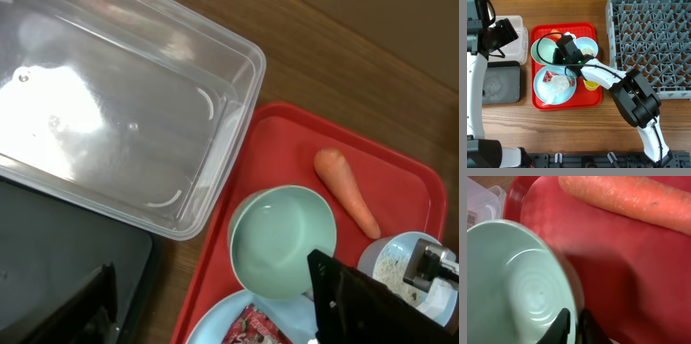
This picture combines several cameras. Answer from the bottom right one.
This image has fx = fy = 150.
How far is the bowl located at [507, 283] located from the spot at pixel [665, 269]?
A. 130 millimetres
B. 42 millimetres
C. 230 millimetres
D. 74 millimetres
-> A.
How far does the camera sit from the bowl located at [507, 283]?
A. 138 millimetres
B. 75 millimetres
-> A.
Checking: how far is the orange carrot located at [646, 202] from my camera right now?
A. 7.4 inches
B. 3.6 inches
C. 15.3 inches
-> B.
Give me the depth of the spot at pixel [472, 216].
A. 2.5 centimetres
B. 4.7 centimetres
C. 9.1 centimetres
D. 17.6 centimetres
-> D.
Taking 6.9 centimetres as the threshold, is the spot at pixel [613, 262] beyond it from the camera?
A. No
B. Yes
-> B.
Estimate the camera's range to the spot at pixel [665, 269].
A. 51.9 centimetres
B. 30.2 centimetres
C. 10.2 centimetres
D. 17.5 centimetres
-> C.
